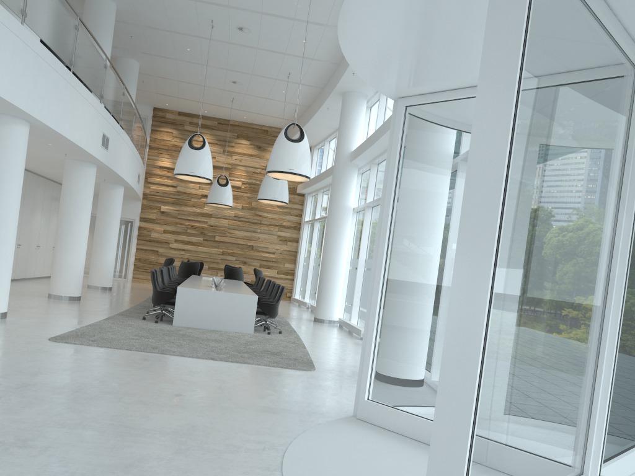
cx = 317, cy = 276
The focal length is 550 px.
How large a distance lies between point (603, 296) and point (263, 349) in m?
7.10

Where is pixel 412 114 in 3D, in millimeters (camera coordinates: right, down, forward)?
(896, -1533, 5210)

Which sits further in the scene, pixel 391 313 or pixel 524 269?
pixel 391 313

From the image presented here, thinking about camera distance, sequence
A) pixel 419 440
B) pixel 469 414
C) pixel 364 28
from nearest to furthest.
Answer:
pixel 469 414, pixel 364 28, pixel 419 440

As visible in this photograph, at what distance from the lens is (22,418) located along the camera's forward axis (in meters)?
4.11

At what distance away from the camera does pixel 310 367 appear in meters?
7.73

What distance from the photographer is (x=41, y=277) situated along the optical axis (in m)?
17.3

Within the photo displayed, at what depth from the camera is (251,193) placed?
21479 mm

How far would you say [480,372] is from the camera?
226 centimetres

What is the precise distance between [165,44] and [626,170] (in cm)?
1446

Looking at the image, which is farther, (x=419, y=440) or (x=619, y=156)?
(x=419, y=440)

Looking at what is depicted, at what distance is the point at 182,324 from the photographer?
10.2 meters

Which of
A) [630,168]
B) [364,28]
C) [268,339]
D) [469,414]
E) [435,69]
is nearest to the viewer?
[630,168]

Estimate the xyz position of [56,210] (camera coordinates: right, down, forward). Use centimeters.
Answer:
(-845, -213, 1783)

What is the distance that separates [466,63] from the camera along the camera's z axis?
4275mm

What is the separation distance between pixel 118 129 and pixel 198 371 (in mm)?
8535

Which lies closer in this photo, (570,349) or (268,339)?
(570,349)

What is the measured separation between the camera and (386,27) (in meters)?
3.84

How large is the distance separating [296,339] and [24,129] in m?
5.72

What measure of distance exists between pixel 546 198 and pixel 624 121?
38 centimetres

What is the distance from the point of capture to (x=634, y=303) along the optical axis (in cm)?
198

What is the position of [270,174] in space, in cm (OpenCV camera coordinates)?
(-90, -196, 1058)

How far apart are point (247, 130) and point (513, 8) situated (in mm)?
19996
